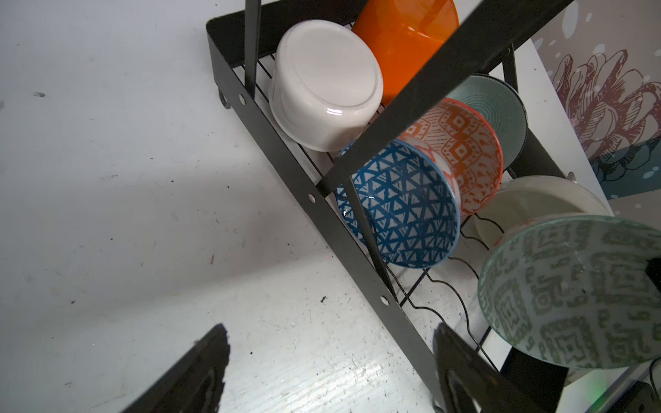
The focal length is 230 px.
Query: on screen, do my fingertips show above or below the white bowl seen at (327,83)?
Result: Below
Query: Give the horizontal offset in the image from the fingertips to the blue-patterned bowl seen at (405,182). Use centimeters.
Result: Right by 6.2 cm
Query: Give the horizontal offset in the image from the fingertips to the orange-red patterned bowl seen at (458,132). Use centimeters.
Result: Right by 13.5 cm
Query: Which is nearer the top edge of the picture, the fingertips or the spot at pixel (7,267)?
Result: The spot at pixel (7,267)
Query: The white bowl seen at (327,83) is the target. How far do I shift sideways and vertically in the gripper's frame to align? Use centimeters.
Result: Right by 0.1 cm, up by 8.3 cm
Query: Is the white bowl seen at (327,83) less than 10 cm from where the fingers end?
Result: Nope
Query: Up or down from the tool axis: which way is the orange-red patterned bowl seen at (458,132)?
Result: Up
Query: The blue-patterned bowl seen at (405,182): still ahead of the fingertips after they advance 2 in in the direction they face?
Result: Yep
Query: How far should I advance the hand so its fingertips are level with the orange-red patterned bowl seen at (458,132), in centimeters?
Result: ~17.9 cm
